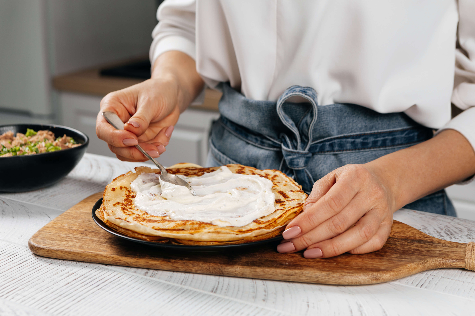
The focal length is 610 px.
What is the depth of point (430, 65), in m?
0.736
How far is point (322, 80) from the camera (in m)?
0.750
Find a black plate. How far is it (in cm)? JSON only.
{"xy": [179, 246], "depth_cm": 58.1}
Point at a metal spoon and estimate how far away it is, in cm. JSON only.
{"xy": [163, 171], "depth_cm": 71.4}
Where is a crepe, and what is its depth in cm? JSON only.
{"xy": [191, 229], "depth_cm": 59.5}
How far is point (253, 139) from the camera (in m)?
0.796
